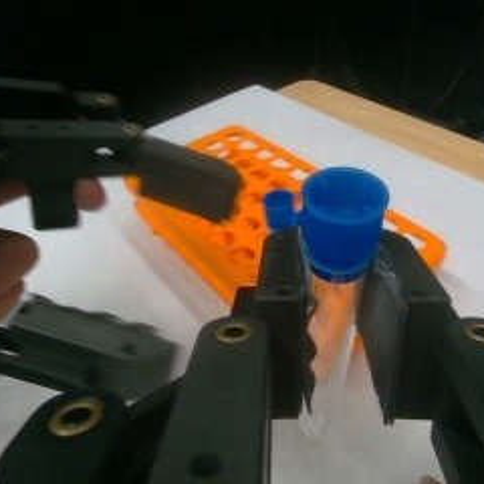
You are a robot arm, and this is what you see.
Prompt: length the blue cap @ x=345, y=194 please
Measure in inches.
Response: Best guess, 0.8 inches.

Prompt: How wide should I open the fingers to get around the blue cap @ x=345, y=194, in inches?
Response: Roughly 0.5 inches.

